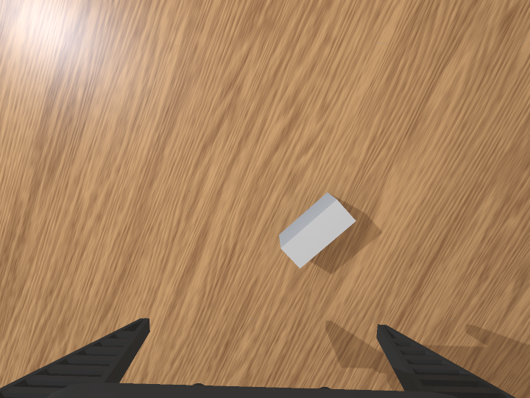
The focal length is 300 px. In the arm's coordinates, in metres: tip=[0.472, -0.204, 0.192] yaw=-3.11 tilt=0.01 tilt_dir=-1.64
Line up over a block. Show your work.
Block: pixel (315, 229)
Spot straight below the gripper: (265, 244)
Error right in the image ~ 0.036 m
Error up in the image ~ 0.023 m
Image right, in the arm's axes = (cos(yaw), sin(yaw)) = (cos(-3.11), sin(-3.11)) = (-1.000, -0.032)
Image up, in the arm's axes = (-sin(yaw), cos(yaw)) = (0.032, -1.000)
Move = error right * image right + error up * image up = 0.036 * (-1.000, -0.032) + 0.023 * (0.032, -1.000) = (-0.035, -0.024) m
New position = tip + move = (0.472, -0.204) + (-0.035, -0.024) = (0.437, -0.228) m
Distance to move = sqrt((-0.035)**2 + (-0.024)**2) = 0.042 m
Lined up before the move (within 0.02 m)? 0.042 >= 0.02, so no
